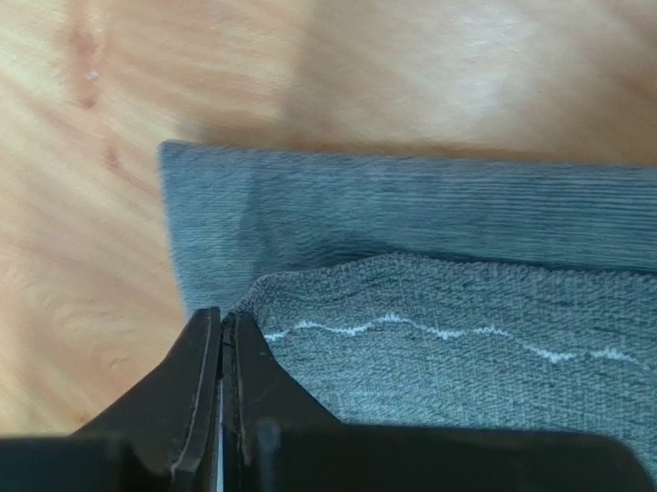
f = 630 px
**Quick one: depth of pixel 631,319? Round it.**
13 cm

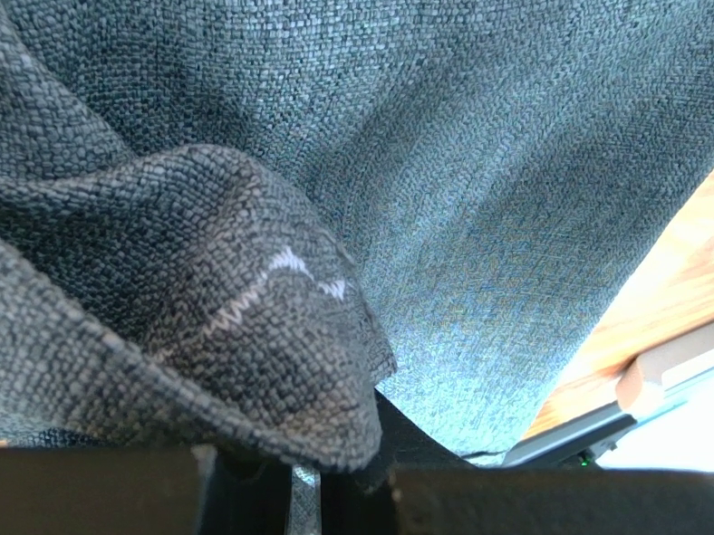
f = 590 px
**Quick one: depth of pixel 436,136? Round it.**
12 cm

